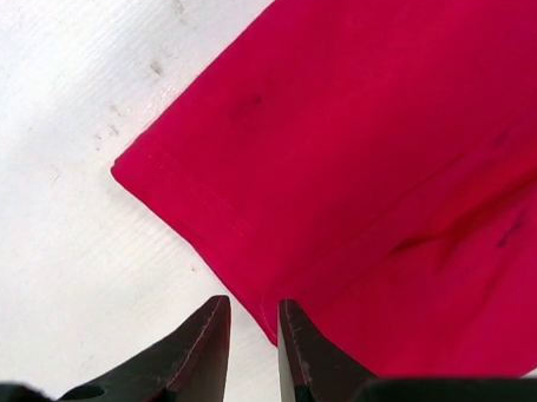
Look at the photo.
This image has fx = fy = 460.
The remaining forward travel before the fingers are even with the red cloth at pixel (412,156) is 8.9 cm.
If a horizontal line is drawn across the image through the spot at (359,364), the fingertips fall above it.
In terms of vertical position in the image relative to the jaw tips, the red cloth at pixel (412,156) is further up.
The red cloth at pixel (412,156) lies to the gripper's right.
